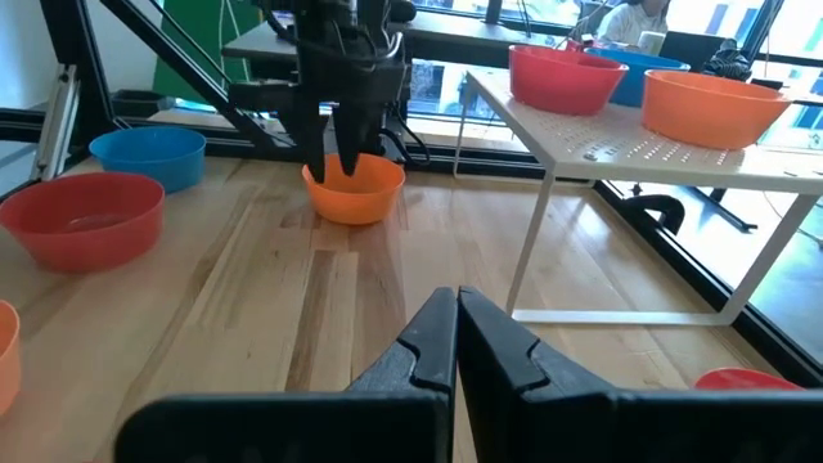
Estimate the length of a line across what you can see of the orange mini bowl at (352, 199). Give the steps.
True size: about 10.1 cm
Edges: (307, 189), (400, 189)
Size in the image = 400 - 307 = 93 px
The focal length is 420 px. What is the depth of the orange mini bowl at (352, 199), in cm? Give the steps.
Depth = focal length * true size / size in the image = 420 * 10.1 / 93 = 45.6 cm
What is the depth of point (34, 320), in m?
0.310
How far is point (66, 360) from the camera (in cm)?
28.4
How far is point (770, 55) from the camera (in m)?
3.111
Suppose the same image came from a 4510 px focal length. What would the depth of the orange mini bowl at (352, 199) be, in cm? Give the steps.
Depth = focal length * true size / size in the image = 4510 * 10.1 / 93 = 489.8 cm
